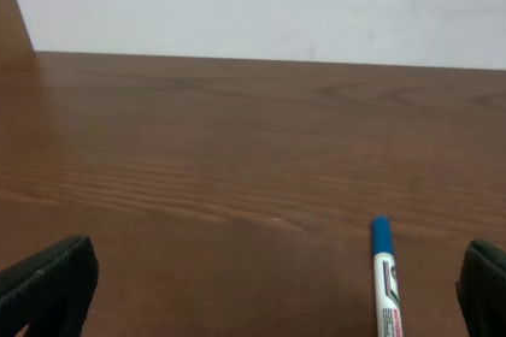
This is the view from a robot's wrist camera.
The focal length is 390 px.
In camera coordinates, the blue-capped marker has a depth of 0.250 m.
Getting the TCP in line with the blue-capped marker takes 0.073 m to the right and 0.138 m down.
